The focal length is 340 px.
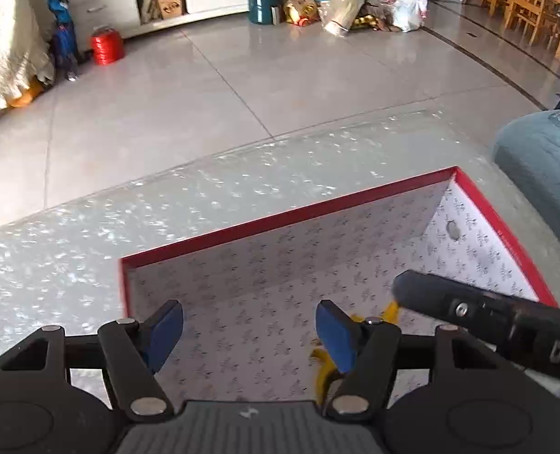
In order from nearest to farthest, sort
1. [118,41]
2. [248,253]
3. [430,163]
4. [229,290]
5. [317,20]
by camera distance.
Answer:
[248,253]
[229,290]
[430,163]
[118,41]
[317,20]

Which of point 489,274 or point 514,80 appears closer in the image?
point 489,274

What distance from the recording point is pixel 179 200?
1.261 ft

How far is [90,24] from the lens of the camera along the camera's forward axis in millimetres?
1445

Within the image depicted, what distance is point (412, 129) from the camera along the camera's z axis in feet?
1.601

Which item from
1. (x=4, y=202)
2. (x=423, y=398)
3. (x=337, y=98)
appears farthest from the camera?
(x=337, y=98)

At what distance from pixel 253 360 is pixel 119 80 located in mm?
1547

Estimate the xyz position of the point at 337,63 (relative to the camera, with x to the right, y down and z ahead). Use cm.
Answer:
(27.9, -75.4, 144.1)

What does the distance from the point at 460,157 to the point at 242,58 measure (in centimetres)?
129.8

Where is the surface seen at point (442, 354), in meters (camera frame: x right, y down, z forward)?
(0.044, 0.034, 0.079)

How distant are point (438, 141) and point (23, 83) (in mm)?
1767

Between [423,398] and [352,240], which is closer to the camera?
[423,398]

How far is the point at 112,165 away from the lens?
1024mm

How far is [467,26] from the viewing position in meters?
2.053

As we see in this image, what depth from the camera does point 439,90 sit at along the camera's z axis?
1.351 metres

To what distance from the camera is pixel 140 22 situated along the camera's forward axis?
160.7 cm

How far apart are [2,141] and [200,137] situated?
99.5 cm

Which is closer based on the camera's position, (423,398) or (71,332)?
(423,398)

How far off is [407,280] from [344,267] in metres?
0.190

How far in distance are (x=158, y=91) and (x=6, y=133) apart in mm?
790

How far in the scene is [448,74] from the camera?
4.793 feet

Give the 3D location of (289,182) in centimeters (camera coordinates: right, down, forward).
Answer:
(1.2, -5.3, 40.9)

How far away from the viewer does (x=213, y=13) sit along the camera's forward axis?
5.785 ft
